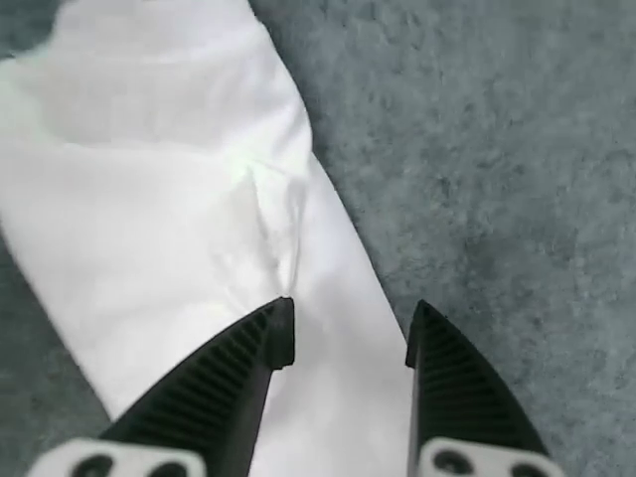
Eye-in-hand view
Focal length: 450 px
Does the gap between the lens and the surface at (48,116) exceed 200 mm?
no
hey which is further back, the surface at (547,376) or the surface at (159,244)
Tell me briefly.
It would be the surface at (547,376).
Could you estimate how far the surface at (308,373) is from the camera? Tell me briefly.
Estimated at 187 mm.
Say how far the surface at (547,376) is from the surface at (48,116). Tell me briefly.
Best guess: 234 mm.
